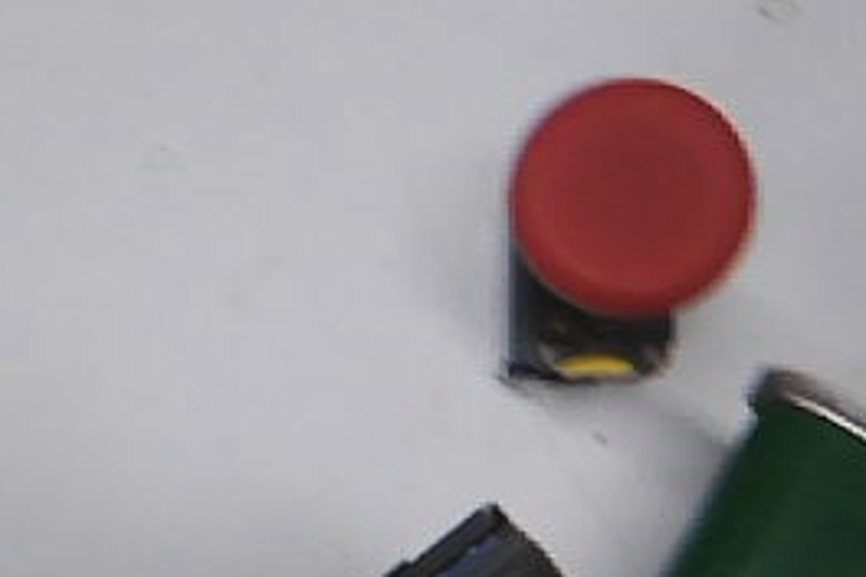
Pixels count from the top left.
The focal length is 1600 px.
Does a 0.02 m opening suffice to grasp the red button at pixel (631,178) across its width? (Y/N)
N

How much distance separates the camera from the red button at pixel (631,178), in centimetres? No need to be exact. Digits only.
24

